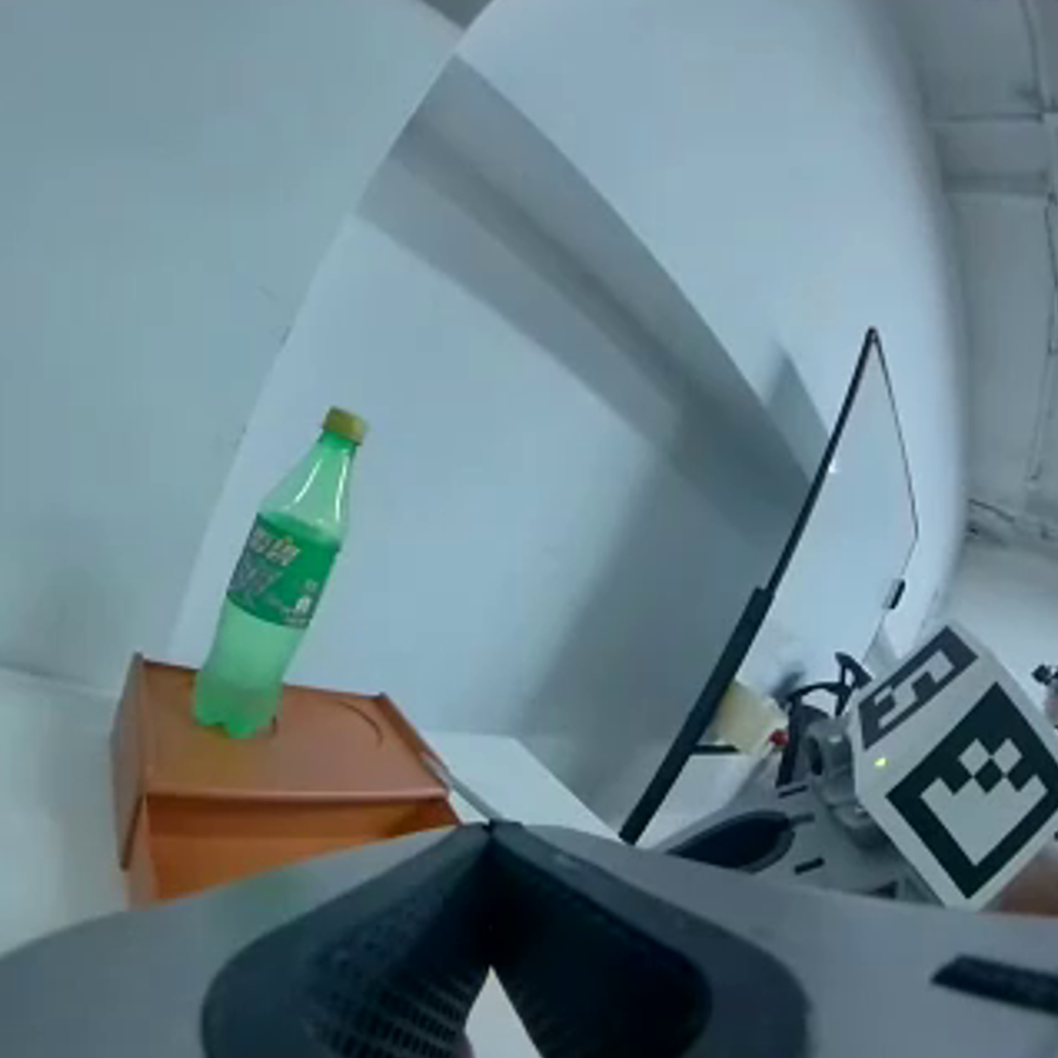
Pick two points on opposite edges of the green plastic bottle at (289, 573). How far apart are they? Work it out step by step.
True span ≈ 5.8 cm
Edge pixels: (241, 555), (325, 587)
Span in the image = √((325 − 241)² + (587 − 555)²) = 90 px
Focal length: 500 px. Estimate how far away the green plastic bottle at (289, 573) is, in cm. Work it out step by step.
Distance = focal length × true span / span in the image = 500 × 5.8 / 90 = 32.2 cm
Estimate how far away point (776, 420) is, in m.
0.895
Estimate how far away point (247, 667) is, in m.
0.320
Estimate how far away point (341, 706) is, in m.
0.448
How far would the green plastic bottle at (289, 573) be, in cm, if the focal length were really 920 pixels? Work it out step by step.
Distance = focal length × true span / span in the image = 920 × 5.8 / 90 = 59.3 cm
